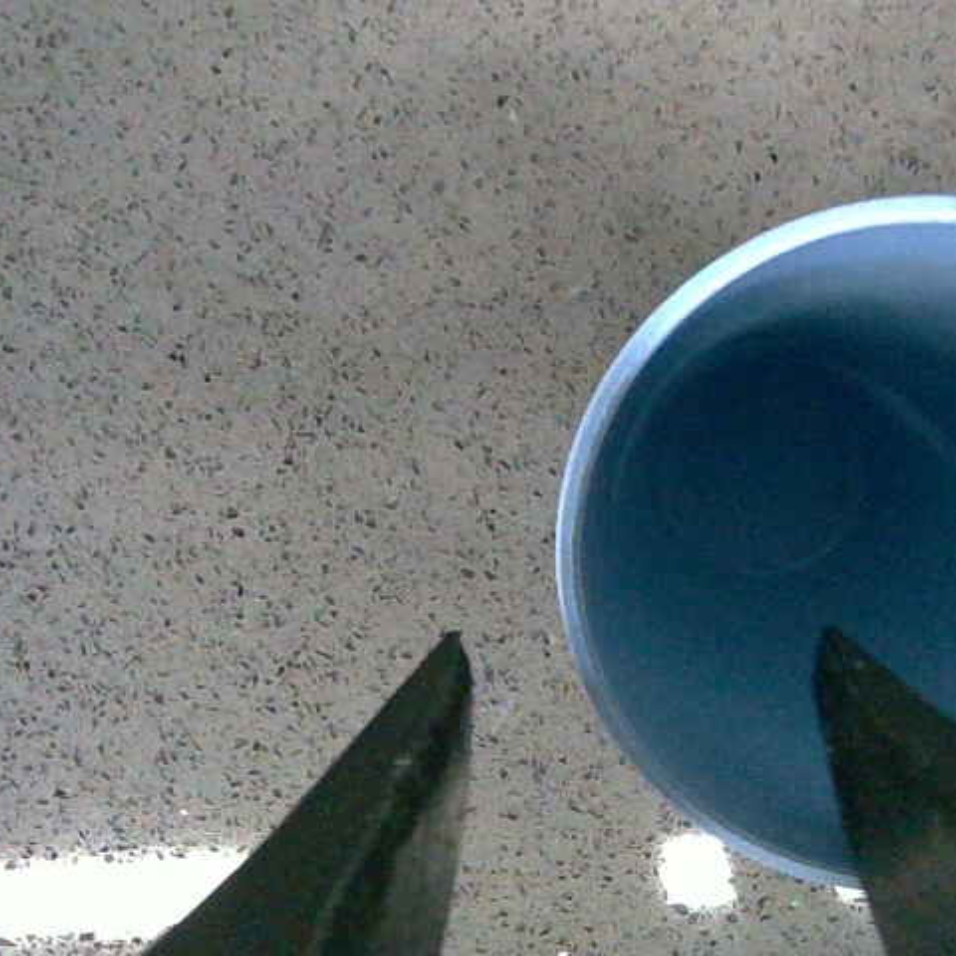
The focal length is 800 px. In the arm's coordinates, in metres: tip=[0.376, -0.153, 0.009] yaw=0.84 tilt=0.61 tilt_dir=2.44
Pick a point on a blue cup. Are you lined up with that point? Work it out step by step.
Blue cup: at (903, 427)
Going straight down, the gripper lands at: (624, 657)
Gap right in the image ≈ 0.063 m
Gap up in the image ≈ 0.042 m
Image right, in the arm's axes = (cos(yaw), sin(yaw)) = (cos(0.84), sin(0.84)) = (0.667, 0.745)
Image up, in the arm's axes = (-sin(yaw), cos(yaw)) = (-0.745, 0.667)
Move = gap right × image right + gap up × image up = 0.063 × (0.667, 0.745) + 0.042 × (-0.745, 0.667) = (0.011, 0.075) m
New position = tip + move = (0.376, -0.153) + (0.011, 0.075) = (0.387, -0.078) m
Length of the move = √(0.011² + 0.075²) = 0.076 m
Lined up (within 0.02 m)? 0.076 ≥ 0.02, so no
